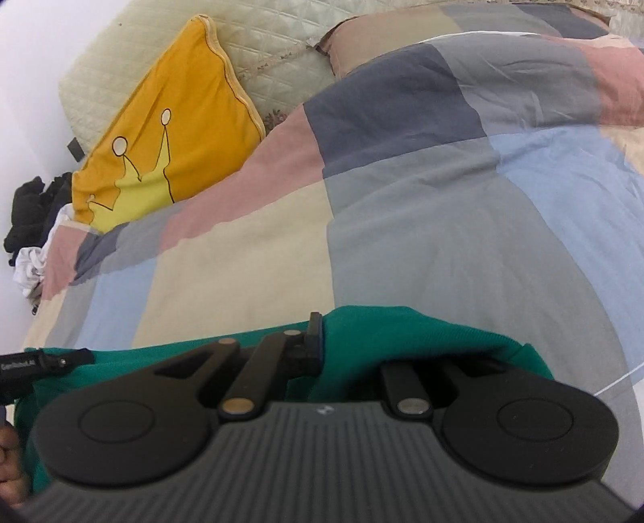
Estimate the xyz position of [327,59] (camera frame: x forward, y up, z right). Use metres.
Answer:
(0.514, 0.388, -0.002)

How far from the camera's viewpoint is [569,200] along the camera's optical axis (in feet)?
0.580

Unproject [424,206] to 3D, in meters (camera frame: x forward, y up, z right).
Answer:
(0.229, 0.036, 0.077)

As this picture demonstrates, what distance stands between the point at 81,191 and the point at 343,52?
2.390 ft

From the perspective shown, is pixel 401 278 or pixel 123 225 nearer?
pixel 401 278

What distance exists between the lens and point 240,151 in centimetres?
47.8

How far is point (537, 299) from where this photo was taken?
0.142 m

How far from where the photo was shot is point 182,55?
43.4 centimetres

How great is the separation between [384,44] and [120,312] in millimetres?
540

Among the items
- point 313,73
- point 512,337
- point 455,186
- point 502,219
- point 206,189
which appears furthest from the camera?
point 313,73

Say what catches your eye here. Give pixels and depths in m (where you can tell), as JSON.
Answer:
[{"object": "green garment", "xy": [403, 329]}, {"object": "duvet", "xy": [403, 209], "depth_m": 0.235}]

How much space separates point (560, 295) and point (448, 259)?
0.080 m

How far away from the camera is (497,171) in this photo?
0.226 meters

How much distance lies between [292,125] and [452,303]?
28.9 centimetres

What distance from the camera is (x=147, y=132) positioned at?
0.486 m

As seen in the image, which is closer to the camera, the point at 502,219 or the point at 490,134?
the point at 502,219

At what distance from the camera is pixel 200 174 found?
0.465 metres

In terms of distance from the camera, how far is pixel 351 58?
42.0 cm
